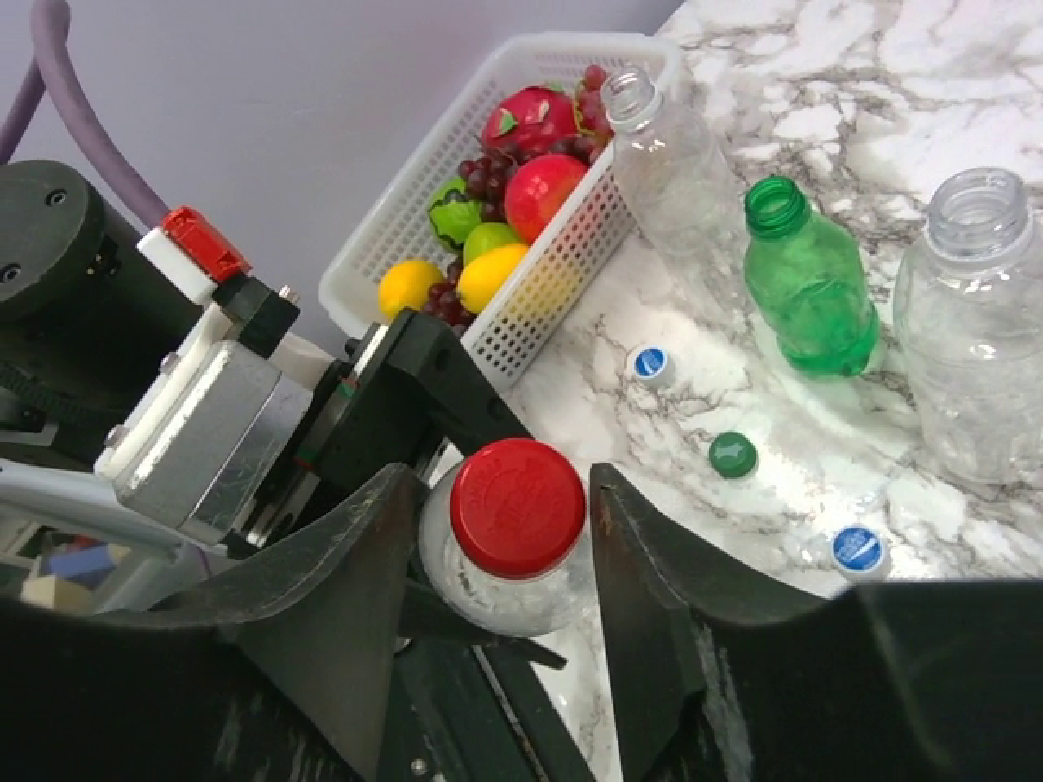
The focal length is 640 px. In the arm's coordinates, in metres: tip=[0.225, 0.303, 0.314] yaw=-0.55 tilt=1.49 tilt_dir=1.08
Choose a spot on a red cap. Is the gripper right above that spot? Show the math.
Red cap: pixel (517, 504)
Spot straight below the gripper: (801, 681)
Error right in the image ≈ 0.007 m (measured in the arm's xy plane; from this camera angle, the point appears left of the landing spot)
Error up in the image ≈ -0.010 m (measured in the arm's xy plane; from this camera angle, the point appears above the landing spot)
Image right, in the arm's axes = (cos(yaw), sin(yaw)) = (cos(-0.55), sin(-0.55)) = (0.853, -0.523)
Image up, in the arm's axes = (-sin(yaw), cos(yaw)) = (0.523, 0.853)
Move = error right × image right + error up × image up = 0.007 × (0.853, -0.523) + (-0.010) × (0.523, 0.853) = (0.001, -0.012) m
Goal = tip + move = (0.225, 0.303) + (0.001, -0.012) = (0.226, 0.291) m
Length of the move = √(0.001² + (-0.012)²) = 0.012 m
Lined up (within 0.02 m)? 0.012 < 0.02, so yes
